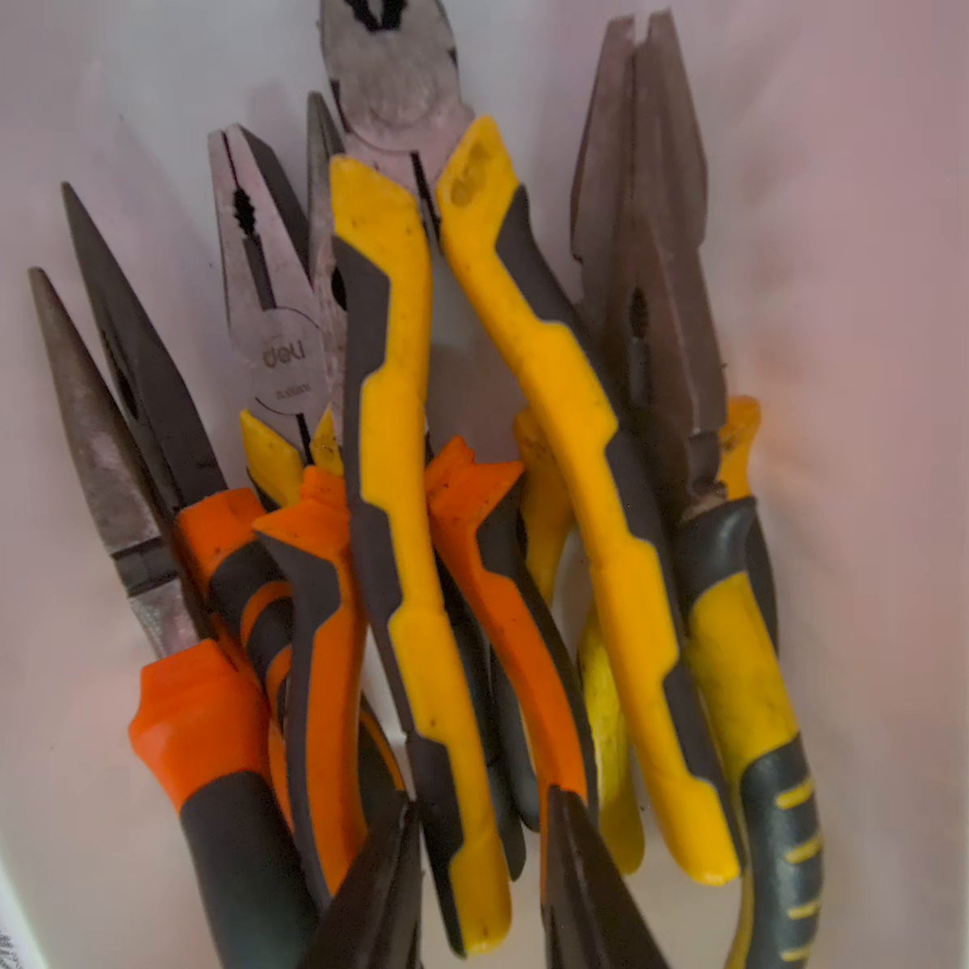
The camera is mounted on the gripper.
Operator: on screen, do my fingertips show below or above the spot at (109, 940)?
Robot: above
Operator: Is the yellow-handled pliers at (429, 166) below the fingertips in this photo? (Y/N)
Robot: N
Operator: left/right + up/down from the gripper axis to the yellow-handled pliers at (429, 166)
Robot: left 1.2 centimeters; up 9.4 centimeters
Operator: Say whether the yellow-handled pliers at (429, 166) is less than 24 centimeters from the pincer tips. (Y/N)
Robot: Y
